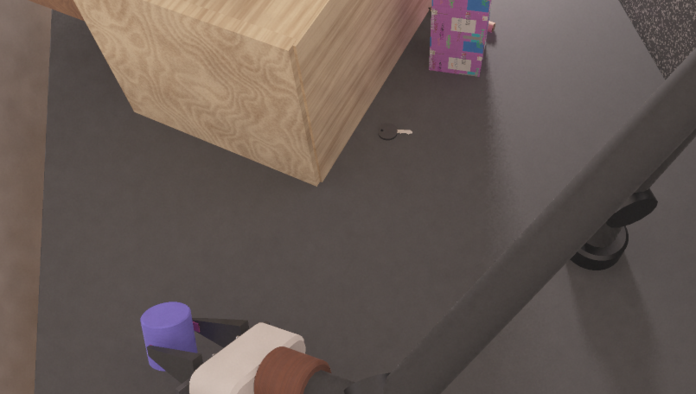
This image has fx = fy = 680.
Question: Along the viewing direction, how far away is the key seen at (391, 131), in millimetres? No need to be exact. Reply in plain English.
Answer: From the viewpoint of this photo, the key seen at (391, 131) is 934 mm away.

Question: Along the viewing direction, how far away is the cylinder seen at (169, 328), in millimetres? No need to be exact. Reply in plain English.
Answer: From the viewpoint of this photo, the cylinder seen at (169, 328) is 690 mm away.

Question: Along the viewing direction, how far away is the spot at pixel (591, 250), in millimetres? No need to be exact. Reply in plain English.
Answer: From the viewpoint of this photo, the spot at pixel (591, 250) is 788 mm away.

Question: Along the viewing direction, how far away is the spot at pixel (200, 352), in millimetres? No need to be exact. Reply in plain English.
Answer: From the viewpoint of this photo, the spot at pixel (200, 352) is 795 mm away.

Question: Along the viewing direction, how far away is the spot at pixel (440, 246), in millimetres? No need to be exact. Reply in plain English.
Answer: From the viewpoint of this photo, the spot at pixel (440, 246) is 843 mm away.

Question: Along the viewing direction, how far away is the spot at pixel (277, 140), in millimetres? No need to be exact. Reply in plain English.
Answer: From the viewpoint of this photo, the spot at pixel (277, 140) is 850 mm away.

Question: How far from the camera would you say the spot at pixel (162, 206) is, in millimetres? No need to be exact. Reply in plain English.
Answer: From the lens, the spot at pixel (162, 206) is about 903 mm away.

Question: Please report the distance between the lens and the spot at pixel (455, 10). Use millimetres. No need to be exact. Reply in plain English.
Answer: In camera coordinates, the spot at pixel (455, 10) has a depth of 882 mm.

